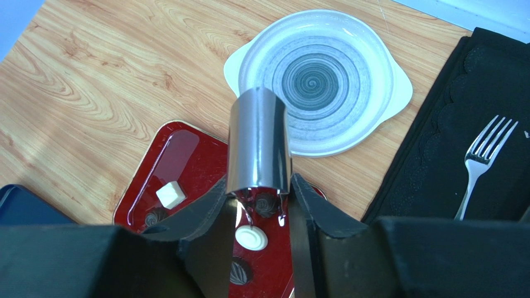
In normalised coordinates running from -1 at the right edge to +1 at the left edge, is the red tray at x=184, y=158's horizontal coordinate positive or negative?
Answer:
positive
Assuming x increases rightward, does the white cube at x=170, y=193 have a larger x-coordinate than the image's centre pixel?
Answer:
no
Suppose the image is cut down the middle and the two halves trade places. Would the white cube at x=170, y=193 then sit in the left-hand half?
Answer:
no
